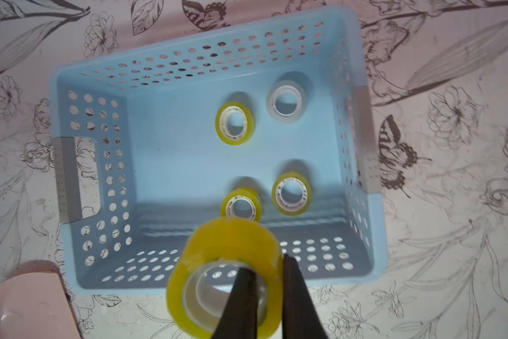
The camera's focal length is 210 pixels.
the yellow tape roll located at (x=232, y=108) physical width ... 4.7 centimeters
the yellow tape roll located at (x=232, y=108) ↔ the basket located at (x=139, y=100) distance ... 13.6 centimeters
